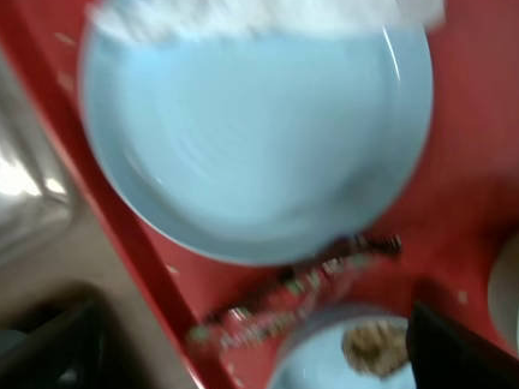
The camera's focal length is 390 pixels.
Tell me whether the jaws would still fall short of the light blue plate seen at <258, 135> once pushed 60 mm along their axis.
a: No b: Yes
b
How far is it, along the gripper's heading, from the fingertips to the bowl seen at <314, 373>?
a: 99 mm b: 142 mm c: 70 mm d: 49 mm
a
Along the gripper's own up/down axis, how far is the bowl seen at <314, 373> from the gripper's pointing line?
a: 148 mm down b: 148 mm up
a
With respect to the gripper, is the bowl seen at <314, 373> located on the left or on the right?
a: right b: left
a
